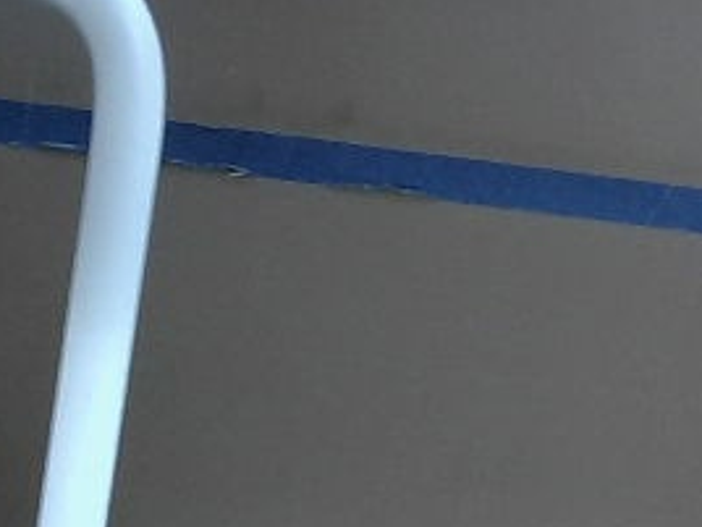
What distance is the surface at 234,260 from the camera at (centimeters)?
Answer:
27.1 cm
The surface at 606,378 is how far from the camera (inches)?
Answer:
10.9 in
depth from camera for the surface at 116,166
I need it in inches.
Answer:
5.4 in
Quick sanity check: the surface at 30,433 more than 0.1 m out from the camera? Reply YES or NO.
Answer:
YES
